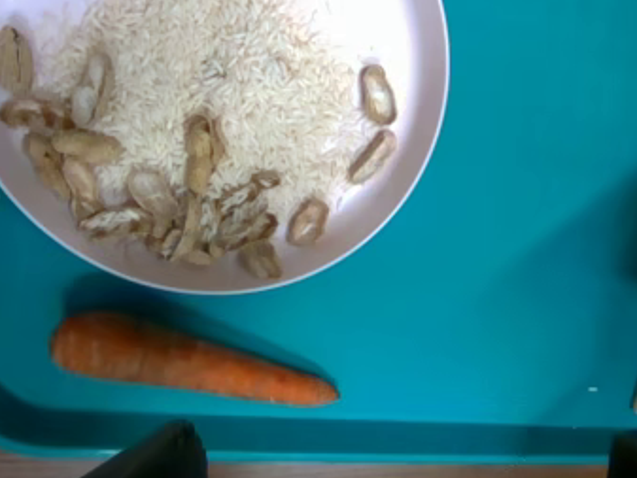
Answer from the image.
From the camera's view, which side of the gripper is the carrot on, right or left? Format: JSON
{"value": "left"}
Seen through the back of a slide of this image, which side holds the carrot, left or right? Format: JSON
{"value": "right"}
